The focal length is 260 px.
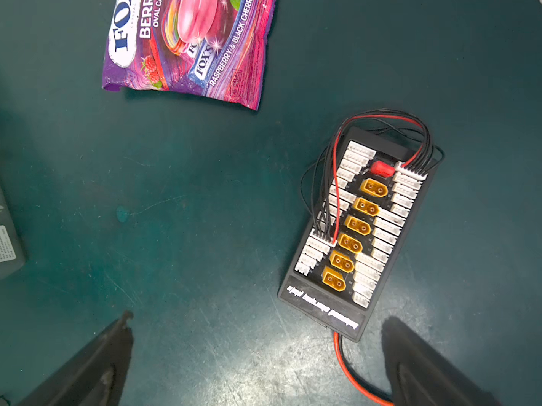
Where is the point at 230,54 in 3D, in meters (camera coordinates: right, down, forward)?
(-0.033, -0.115, 0.205)

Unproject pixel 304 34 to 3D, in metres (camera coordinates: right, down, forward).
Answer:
(0.029, -0.139, 0.220)

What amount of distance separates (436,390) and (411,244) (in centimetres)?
15.2

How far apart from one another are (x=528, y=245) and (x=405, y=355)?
0.184 meters

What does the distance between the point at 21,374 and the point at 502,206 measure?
0.460 m

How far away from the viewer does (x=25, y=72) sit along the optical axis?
260 mm

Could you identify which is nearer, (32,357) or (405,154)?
(405,154)

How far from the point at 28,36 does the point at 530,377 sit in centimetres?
53.9

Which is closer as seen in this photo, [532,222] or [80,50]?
[532,222]

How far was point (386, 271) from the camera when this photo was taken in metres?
0.196

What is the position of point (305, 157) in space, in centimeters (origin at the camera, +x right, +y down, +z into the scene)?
(2.9, -3.7, 22.1)

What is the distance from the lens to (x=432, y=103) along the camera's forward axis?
20.7 centimetres

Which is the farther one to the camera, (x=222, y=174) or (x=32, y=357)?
(x=32, y=357)

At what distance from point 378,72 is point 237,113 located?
0.400 ft

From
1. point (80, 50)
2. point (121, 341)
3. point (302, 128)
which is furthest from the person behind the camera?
point (80, 50)

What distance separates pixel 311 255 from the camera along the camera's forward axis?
0.668 ft

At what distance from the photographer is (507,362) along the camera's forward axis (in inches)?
7.95

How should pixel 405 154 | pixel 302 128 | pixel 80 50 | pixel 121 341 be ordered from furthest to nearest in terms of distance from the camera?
pixel 80 50 → pixel 302 128 → pixel 405 154 → pixel 121 341

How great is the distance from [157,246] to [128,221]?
3.8 centimetres

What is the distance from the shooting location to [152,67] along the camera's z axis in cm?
21.4

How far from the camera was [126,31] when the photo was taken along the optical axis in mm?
213

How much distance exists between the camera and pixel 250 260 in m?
0.227

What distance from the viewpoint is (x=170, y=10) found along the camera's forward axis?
0.664 feet
